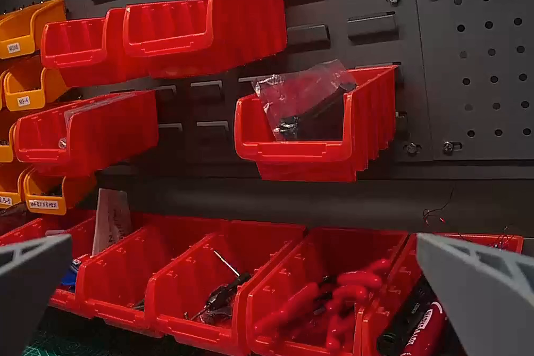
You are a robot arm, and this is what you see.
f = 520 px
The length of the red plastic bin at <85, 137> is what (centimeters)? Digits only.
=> 17.6
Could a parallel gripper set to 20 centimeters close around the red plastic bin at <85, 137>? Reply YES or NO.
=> YES.
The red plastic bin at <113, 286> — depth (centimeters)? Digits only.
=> 57.5
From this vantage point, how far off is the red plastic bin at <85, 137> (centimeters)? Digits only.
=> 57.6
